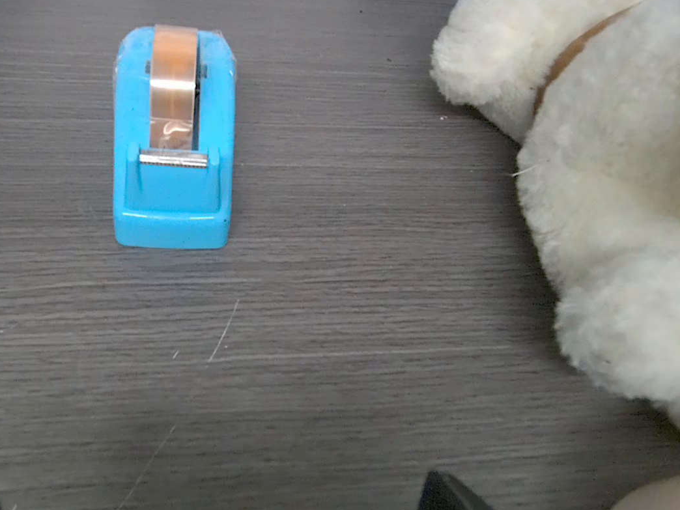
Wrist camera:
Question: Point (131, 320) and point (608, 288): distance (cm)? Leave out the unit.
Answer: 16.5

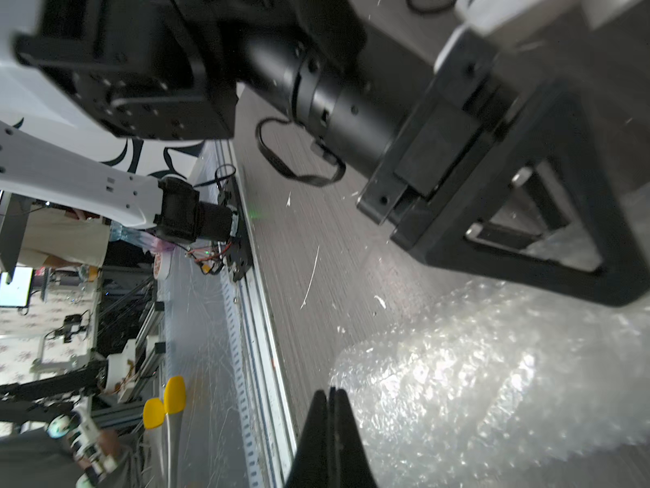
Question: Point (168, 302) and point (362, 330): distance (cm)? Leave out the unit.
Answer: 77.4

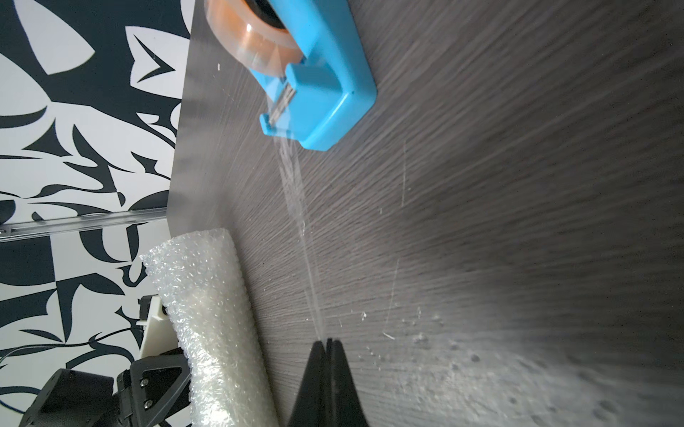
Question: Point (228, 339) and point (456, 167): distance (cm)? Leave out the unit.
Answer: 26.5

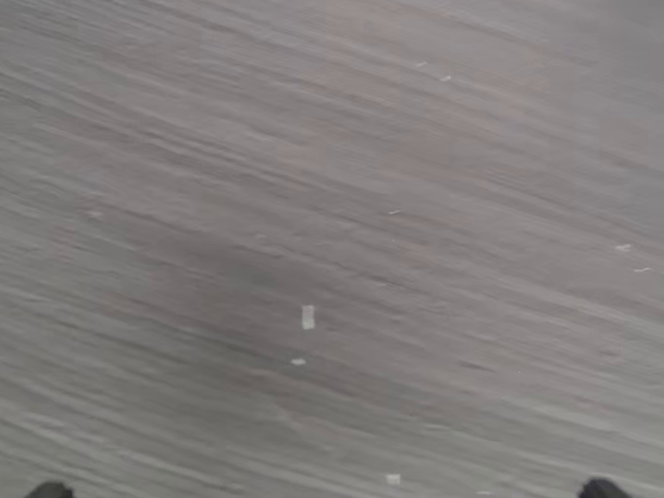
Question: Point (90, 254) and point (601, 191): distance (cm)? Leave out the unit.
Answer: 24.9

